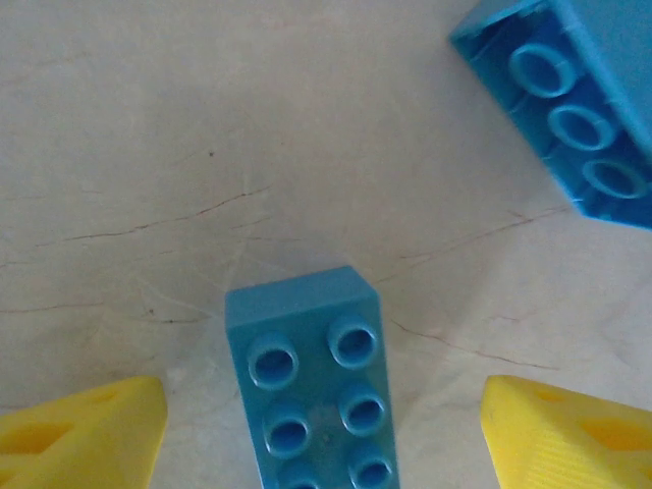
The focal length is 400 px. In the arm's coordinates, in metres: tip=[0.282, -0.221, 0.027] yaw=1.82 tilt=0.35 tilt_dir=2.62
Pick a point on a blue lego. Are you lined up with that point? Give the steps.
Blue lego: pixel (311, 388)
Going straight down, the gripper lands at: (323, 397)
Offset right in the image ≈ -0.005 m
Offset up in the image ≈ 0.009 m
Image right, in the arm's axes = (cos(yaw), sin(yaw)) = (cos(1.82), sin(1.82)) = (-0.247, 0.969)
Image up, in the arm's axes = (-sin(yaw), cos(yaw)) = (-0.969, -0.247)
Move = offset right * image right + offset up * image up = -0.005 * (-0.247, 0.969) + 0.009 * (-0.969, -0.247) = (-0.007, -0.007) m
Target = tip + move = (0.282, -0.221) + (-0.007, -0.007) = (0.275, -0.228) m
Length of the move = sqrt((-0.007)^2 + (-0.007)^2) = 0.010 m
Lined up (within 0.02 m)? 0.010 < 0.02, so yes
